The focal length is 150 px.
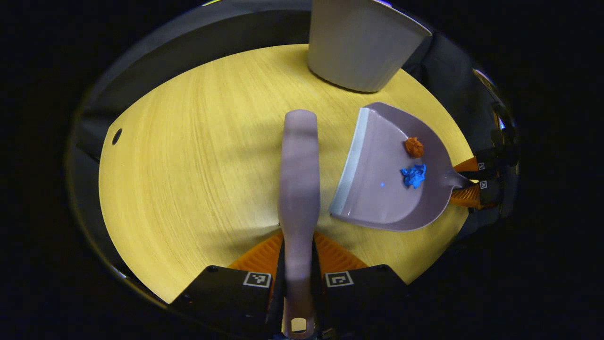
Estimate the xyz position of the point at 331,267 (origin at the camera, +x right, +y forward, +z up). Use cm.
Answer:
(2.1, 8.1, -7.2)

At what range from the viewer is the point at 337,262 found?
0.279ft

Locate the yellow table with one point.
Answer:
[189,180]

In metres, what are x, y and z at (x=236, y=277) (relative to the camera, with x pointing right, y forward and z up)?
(-0.037, 0.060, -0.068)

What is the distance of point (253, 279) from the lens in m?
0.061

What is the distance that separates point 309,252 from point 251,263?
0.042m

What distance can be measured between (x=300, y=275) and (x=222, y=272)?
0.054 metres

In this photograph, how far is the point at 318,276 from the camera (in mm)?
72

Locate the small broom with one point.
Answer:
[299,189]

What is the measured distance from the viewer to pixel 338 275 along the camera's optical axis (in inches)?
2.57

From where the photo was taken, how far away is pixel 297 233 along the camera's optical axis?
0.096 m

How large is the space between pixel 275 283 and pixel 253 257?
33mm

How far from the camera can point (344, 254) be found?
0.095 metres

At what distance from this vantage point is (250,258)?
8.9 centimetres

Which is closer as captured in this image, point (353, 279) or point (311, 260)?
point (353, 279)

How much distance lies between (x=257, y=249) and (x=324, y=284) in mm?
63

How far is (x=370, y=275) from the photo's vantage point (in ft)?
0.197
